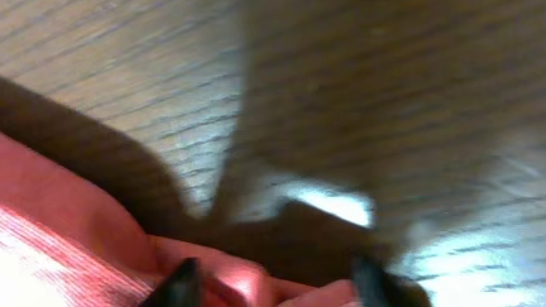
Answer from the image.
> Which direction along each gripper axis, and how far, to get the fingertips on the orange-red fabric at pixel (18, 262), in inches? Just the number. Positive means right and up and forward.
(-2.2, 0.4, -0.1)
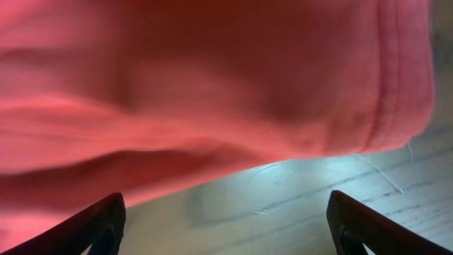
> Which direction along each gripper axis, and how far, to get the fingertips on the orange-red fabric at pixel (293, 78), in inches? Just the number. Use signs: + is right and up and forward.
(1.4, 1.8, 1.7)
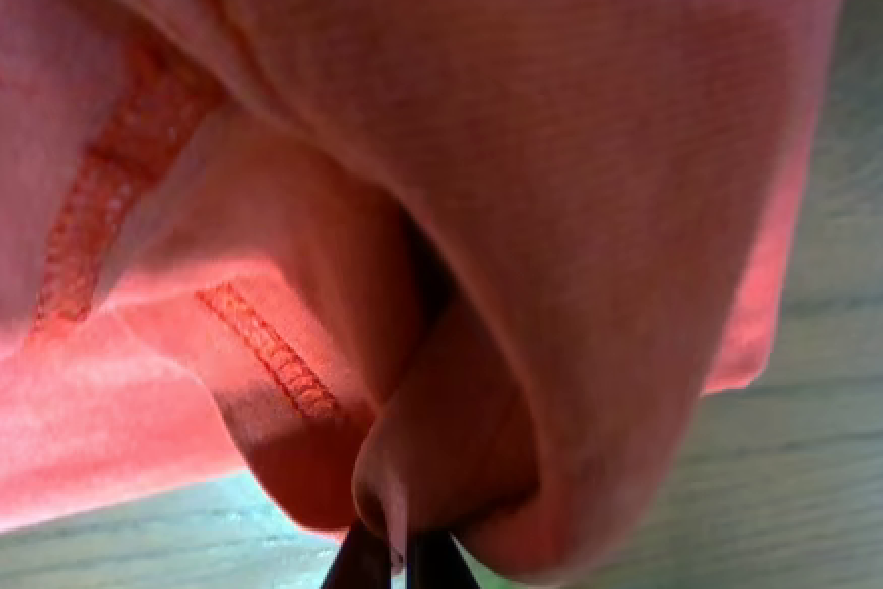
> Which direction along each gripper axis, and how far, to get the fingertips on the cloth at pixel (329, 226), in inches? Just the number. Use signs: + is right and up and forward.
(-0.3, 1.8, 0.6)
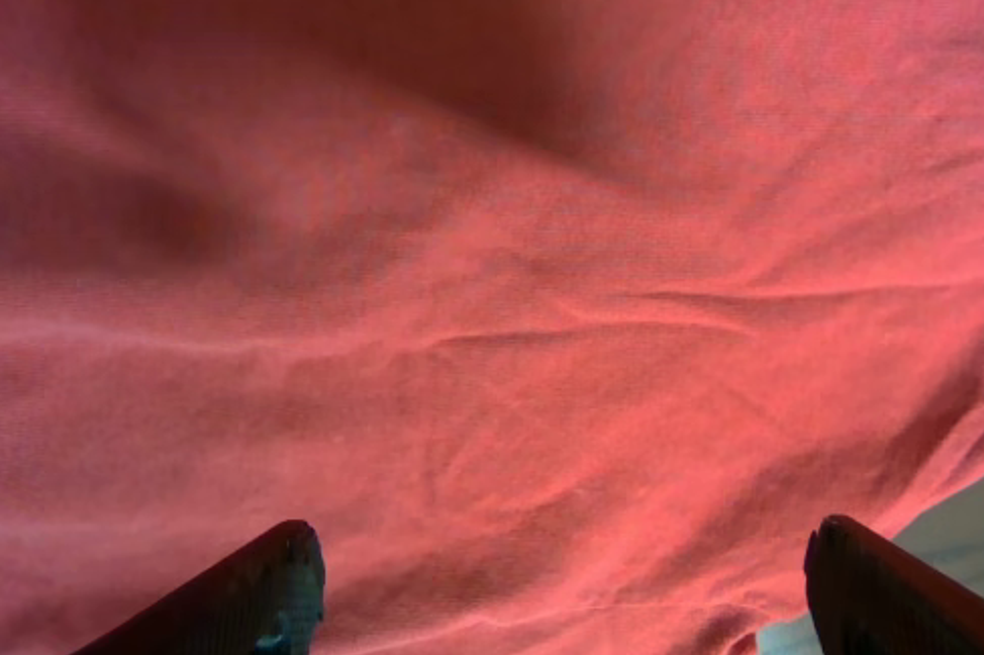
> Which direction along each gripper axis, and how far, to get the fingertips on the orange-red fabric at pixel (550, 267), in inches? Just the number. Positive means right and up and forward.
(-0.1, 0.6, 2.9)
